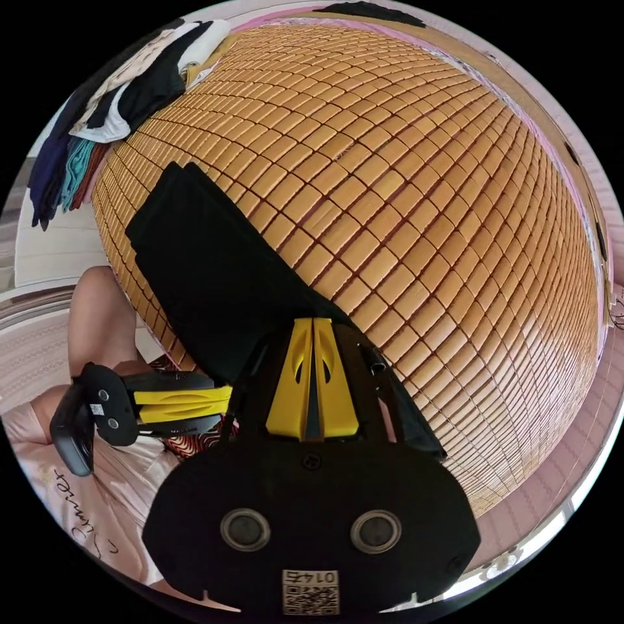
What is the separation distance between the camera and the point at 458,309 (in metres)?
0.167

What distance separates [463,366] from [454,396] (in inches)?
1.61

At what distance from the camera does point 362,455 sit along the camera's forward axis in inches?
1.75

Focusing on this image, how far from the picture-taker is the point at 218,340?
0.629 ft

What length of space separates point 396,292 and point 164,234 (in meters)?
0.287

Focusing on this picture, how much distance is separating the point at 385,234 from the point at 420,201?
6.2 cm

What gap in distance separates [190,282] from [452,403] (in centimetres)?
35.7

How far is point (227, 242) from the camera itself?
0.171m

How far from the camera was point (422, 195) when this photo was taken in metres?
0.155

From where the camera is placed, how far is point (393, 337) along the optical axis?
7.11 inches

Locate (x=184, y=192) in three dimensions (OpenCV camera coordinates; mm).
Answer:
(-161, -156, 162)

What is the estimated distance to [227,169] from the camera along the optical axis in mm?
164

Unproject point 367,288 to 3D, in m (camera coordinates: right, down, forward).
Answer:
(0.054, -0.028, 0.176)

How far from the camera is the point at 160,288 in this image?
0.622 ft

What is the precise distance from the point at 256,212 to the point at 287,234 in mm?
45

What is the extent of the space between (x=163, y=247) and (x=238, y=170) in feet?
0.441

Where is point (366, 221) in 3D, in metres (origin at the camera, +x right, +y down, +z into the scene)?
(0.055, -0.097, 0.167)

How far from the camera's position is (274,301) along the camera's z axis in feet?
0.588
